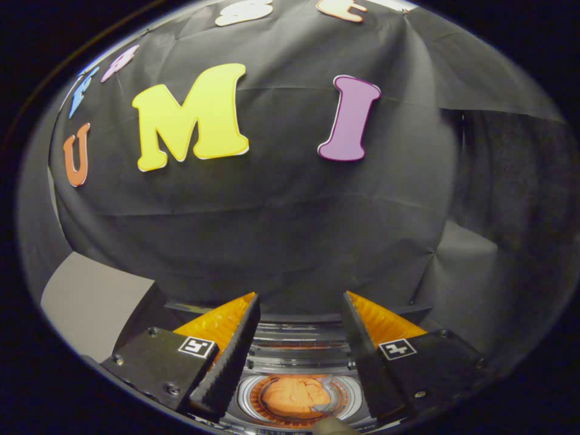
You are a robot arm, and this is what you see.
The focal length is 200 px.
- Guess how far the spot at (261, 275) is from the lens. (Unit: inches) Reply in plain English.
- Its depth is about 27.5 inches.
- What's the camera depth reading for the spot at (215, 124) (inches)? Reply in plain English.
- 15.6 inches or so.
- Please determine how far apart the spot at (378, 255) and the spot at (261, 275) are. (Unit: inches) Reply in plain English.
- roughly 17.0 inches
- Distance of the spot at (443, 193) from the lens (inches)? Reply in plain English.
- Close to 16.3 inches.
